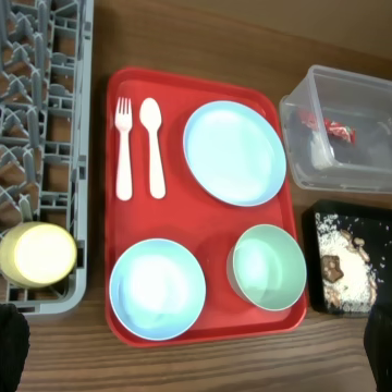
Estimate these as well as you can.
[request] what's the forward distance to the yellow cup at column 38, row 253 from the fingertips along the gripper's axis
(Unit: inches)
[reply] ~7.9 in
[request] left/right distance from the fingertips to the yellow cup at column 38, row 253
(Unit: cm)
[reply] 14.8 cm to the left
